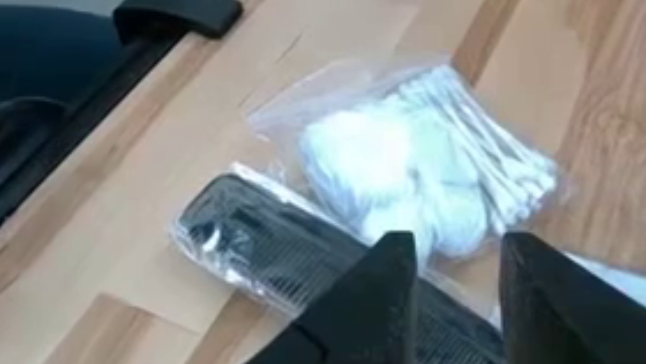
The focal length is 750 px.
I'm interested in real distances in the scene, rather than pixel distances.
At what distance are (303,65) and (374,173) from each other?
0.325 ft

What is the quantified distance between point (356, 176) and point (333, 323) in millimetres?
192

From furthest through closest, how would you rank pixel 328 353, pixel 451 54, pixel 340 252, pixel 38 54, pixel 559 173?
1. pixel 38 54
2. pixel 451 54
3. pixel 559 173
4. pixel 340 252
5. pixel 328 353

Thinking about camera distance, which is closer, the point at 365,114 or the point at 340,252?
the point at 340,252

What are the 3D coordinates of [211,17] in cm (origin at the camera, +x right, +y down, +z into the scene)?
(-5.3, -8.0, 36.4)

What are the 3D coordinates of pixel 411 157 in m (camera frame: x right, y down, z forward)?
(0.033, -0.009, 0.271)

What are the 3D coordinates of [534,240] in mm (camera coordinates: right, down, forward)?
(29, 8, 101)

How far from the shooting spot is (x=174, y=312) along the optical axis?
265 mm

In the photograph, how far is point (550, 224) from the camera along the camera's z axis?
275 millimetres

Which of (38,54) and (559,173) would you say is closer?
(559,173)

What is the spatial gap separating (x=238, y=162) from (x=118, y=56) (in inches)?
4.61

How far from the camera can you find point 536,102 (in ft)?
1.05

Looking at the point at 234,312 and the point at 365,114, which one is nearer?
the point at 234,312

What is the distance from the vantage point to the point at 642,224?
0.27 metres

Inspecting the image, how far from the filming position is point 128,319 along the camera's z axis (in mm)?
265

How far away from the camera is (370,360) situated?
6.8 cm

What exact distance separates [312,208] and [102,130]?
116 mm

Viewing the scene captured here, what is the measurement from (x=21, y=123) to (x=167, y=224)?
80 millimetres

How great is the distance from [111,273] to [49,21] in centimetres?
40.5

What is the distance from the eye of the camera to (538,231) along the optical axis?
0.27m

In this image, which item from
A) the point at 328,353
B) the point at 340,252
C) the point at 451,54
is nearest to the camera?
the point at 328,353

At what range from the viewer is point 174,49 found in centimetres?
36.2

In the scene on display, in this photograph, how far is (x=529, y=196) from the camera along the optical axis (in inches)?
10.66
